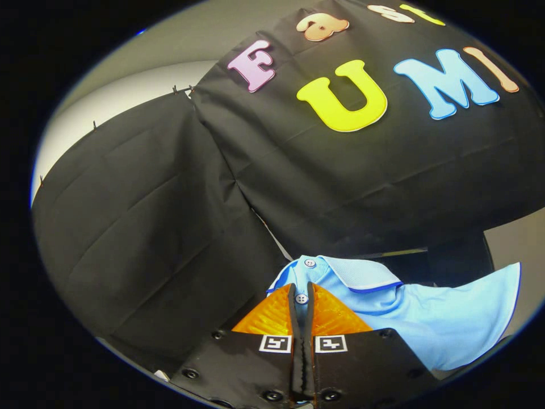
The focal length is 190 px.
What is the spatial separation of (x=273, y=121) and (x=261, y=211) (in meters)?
0.46

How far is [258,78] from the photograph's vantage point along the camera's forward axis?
0.67m

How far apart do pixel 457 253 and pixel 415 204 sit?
0.40 m

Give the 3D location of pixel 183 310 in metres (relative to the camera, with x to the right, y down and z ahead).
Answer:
(-0.412, 0.503, 0.609)

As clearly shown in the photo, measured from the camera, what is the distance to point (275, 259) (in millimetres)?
839

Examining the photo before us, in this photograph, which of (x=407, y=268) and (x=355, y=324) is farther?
(x=407, y=268)

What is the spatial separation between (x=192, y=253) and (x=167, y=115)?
0.86 metres

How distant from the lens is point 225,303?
0.71 m

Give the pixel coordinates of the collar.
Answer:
(356,272)

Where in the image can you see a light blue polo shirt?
[436,318]

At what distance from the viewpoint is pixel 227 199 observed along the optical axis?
82.9 centimetres

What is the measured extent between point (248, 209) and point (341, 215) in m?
0.41

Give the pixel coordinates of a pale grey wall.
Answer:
[533,250]

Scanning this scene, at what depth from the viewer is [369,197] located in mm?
658

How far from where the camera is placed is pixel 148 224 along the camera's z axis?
2.088 ft

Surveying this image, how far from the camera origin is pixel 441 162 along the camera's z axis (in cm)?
44.1

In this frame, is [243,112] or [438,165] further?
[243,112]

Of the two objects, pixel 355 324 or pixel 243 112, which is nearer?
pixel 355 324

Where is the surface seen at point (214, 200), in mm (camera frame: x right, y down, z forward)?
(-264, -23, 813)

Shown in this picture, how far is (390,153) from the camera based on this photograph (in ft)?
1.80
